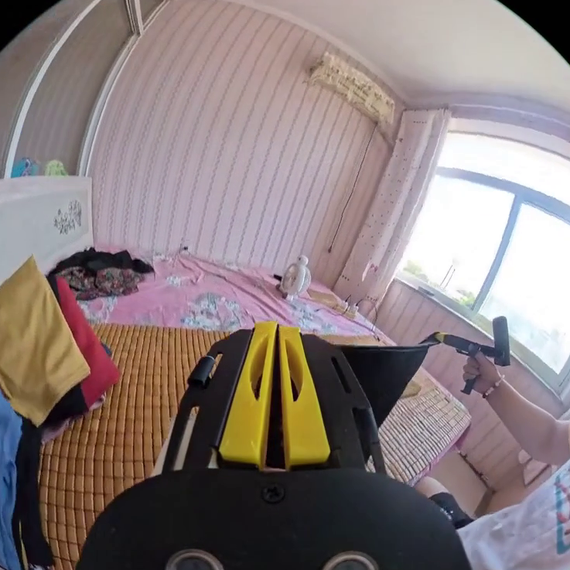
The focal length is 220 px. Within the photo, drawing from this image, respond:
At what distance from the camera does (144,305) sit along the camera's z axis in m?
0.897

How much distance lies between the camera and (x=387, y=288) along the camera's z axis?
234.8 cm

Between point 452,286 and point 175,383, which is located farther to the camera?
point 452,286

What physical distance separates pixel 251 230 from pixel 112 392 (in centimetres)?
171.8

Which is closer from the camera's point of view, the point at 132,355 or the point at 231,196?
the point at 132,355

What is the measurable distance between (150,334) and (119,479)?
1.750ft

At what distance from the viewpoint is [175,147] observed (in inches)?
55.43

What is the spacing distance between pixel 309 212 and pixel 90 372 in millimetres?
2083

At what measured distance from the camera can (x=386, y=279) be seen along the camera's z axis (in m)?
2.293

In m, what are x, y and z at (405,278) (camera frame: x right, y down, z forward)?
(1.329, -0.106, 2.214)

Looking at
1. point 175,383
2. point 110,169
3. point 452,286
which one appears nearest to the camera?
point 175,383

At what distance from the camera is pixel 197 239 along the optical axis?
1786 mm

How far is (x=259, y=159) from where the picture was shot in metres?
1.709

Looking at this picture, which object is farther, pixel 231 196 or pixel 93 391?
pixel 231 196

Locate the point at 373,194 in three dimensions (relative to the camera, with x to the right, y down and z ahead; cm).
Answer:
(99.1, -104.8, 227.7)

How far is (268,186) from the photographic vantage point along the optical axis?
1.845 meters

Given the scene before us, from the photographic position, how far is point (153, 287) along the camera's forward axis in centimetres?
107.8

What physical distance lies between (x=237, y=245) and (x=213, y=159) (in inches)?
30.39

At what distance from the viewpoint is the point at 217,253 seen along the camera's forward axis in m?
1.913

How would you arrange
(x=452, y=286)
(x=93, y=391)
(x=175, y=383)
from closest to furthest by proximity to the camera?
(x=93, y=391)
(x=175, y=383)
(x=452, y=286)

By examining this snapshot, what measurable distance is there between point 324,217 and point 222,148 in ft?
3.817

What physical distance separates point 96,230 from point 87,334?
1528 millimetres

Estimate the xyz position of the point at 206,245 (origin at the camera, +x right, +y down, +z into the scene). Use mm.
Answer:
(-684, -359, 1838)
